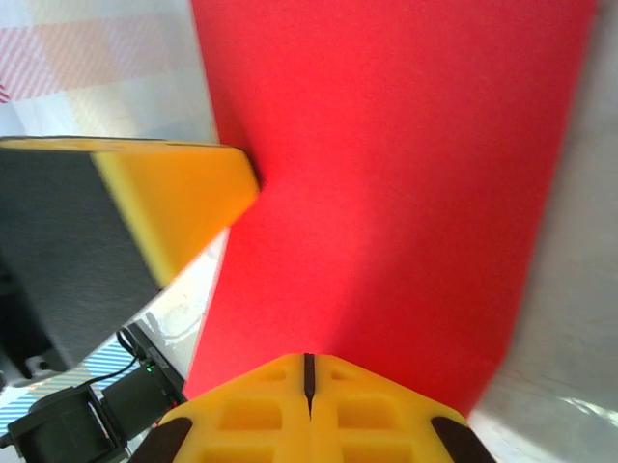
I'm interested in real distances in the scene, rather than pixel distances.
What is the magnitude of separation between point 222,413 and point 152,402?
15.49 inches

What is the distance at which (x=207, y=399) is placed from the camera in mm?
68

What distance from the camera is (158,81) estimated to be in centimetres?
13.4

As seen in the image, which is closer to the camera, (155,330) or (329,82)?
(329,82)

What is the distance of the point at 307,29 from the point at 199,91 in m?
0.052

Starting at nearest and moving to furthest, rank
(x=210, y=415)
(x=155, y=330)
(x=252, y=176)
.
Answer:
(x=210, y=415) → (x=252, y=176) → (x=155, y=330)

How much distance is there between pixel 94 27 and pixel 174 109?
0.065 metres

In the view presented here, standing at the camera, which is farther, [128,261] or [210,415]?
[128,261]

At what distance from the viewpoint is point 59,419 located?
35.2 cm

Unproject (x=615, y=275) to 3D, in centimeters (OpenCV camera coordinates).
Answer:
(4.3, 0.6, 5.2)

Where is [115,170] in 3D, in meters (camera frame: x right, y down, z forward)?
(-0.042, -0.014, 0.085)

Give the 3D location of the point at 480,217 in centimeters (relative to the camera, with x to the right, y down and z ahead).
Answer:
(3.0, -0.3, 6.4)

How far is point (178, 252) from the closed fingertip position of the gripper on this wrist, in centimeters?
4.5

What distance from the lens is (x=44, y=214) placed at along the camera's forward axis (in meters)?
0.086

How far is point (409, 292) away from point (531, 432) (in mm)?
36

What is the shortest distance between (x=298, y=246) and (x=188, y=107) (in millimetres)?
64

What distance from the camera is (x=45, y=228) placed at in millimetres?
87

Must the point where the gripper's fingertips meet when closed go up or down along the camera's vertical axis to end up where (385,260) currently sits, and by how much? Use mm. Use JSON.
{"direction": "up", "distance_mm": 29}

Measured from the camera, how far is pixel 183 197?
0.094 meters

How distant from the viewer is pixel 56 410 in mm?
355

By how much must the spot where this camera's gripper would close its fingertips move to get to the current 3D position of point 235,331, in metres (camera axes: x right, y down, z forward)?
(-0.023, -0.004, 0.027)

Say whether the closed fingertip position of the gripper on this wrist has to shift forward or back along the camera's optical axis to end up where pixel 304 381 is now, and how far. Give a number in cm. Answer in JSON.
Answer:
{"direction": "back", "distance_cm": 1.9}

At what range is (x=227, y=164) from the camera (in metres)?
0.102

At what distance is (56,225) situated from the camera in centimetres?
8.7

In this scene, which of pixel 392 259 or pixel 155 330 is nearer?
pixel 392 259

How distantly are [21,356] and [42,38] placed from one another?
21.5 cm

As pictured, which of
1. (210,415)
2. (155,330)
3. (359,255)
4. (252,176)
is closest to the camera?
(210,415)
